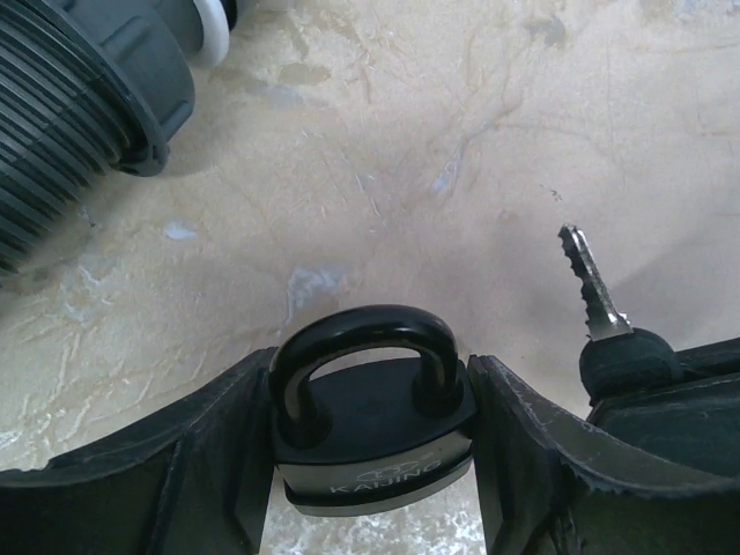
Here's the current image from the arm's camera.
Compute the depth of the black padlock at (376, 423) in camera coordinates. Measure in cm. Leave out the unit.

11.4

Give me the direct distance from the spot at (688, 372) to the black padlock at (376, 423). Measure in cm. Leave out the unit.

9.0

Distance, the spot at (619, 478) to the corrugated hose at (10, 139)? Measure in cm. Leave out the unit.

13.4

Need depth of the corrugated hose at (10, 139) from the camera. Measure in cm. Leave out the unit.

11.4

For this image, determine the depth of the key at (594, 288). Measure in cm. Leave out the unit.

13.4

